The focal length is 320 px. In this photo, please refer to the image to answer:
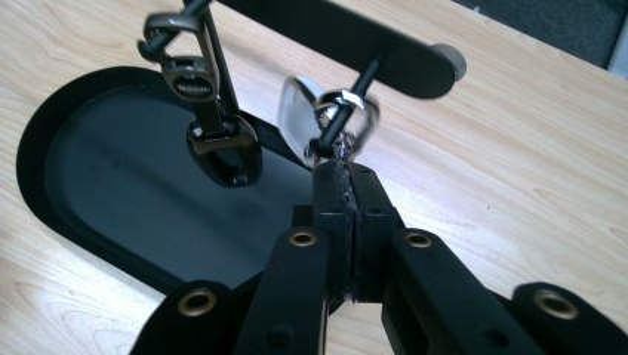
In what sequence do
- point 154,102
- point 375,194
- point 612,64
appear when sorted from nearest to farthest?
point 375,194, point 154,102, point 612,64

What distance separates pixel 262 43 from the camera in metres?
0.333

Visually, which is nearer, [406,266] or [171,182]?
[406,266]

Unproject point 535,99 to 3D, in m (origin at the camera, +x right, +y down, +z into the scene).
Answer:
(0.235, -0.082, 0.339)

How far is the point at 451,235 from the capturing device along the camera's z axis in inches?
11.36

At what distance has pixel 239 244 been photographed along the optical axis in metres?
0.271

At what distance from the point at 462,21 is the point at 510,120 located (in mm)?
128

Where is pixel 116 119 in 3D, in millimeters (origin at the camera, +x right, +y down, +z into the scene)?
(-182, -54, 296)

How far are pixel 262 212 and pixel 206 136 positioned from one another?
0.383ft

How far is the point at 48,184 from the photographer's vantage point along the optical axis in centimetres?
27.5

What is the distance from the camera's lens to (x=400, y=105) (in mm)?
325

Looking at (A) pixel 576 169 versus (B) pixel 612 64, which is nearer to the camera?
(A) pixel 576 169

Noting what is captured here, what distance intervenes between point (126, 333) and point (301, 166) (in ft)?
0.635

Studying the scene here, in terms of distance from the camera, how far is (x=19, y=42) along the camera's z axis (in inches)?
12.38

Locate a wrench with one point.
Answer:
(326, 117)

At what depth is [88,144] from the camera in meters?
0.288

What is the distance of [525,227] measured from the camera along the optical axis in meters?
0.296

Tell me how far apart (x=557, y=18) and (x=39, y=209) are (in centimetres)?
170.4
